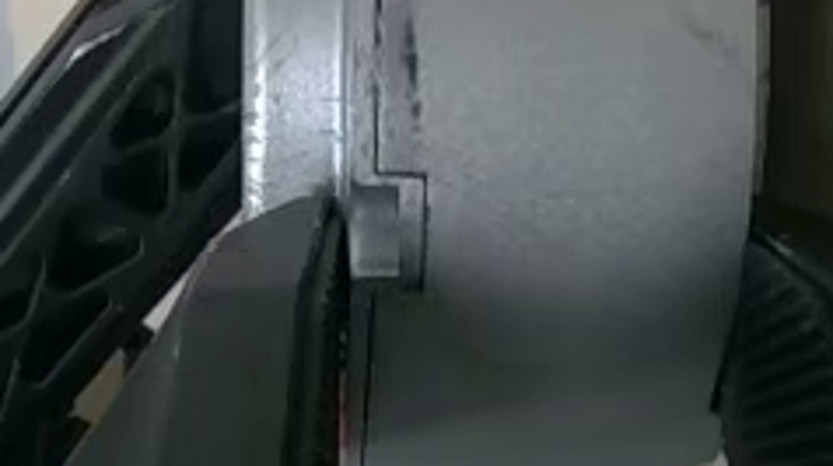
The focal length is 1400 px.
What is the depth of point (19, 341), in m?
0.154
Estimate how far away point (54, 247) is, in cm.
14.7
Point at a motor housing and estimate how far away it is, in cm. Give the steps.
Location: (575, 85)
Opposite edges: (245, 61), (756, 80)
Size in the image = √((756 − 245)² + (80 − 61)²) = 511 px
Real size ≈ 3.3 cm
Depth = focal length × real size ÷ size in the image = 1400 × 3.3 ÷ 511 = 9.0 cm
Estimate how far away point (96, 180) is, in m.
0.143
